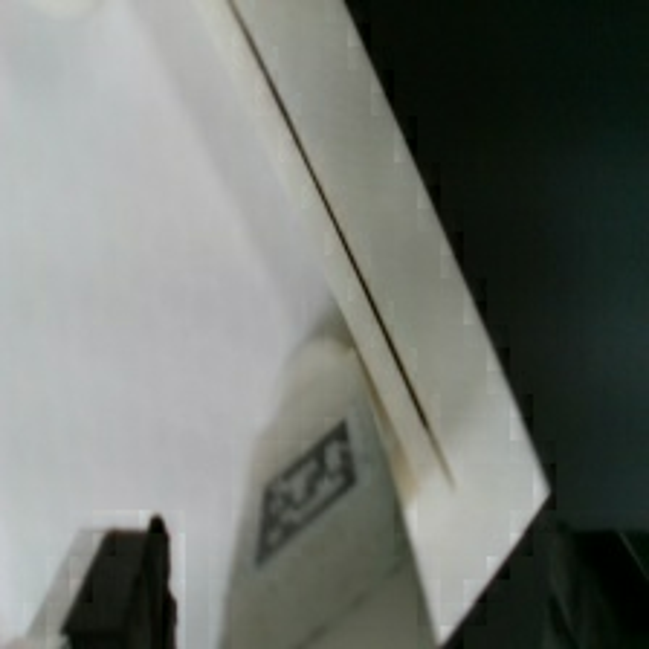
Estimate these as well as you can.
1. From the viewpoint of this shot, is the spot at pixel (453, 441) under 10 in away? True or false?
true
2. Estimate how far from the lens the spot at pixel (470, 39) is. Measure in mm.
141 mm
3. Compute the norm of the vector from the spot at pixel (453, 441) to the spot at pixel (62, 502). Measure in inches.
4.7 in
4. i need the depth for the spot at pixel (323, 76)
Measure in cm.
11.4 cm
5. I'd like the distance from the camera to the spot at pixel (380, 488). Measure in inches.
3.4 in
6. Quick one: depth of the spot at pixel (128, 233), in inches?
5.4 in
